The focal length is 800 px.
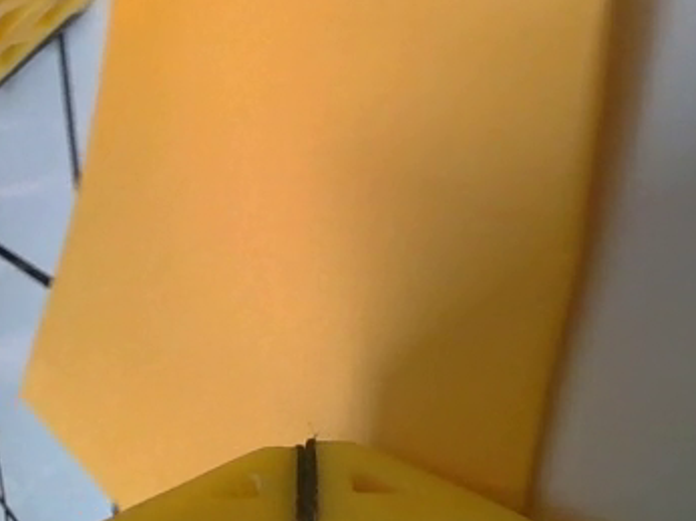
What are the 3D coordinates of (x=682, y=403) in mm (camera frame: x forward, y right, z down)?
(69, 28, 12)

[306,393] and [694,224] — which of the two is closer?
[694,224]

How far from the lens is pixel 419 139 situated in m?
0.084

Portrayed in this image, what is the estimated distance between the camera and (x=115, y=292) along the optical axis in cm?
15.3

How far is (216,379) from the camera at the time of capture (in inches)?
5.10

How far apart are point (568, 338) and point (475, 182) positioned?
0.017 metres

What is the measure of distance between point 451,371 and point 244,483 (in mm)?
25

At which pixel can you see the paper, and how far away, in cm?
(353,109), 9.0 cm

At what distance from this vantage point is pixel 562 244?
0.074 metres

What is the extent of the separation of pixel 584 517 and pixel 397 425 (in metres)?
0.025

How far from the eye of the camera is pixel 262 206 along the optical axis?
0.109m

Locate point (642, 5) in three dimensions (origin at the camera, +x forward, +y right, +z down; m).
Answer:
(0.062, 0.023, -0.020)

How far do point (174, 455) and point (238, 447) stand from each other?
26 mm

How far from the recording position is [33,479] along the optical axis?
234 mm

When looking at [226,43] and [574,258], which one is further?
[226,43]

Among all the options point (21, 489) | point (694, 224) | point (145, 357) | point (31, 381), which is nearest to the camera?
point (694, 224)

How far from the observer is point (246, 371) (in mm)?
122

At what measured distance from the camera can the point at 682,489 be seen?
70 millimetres
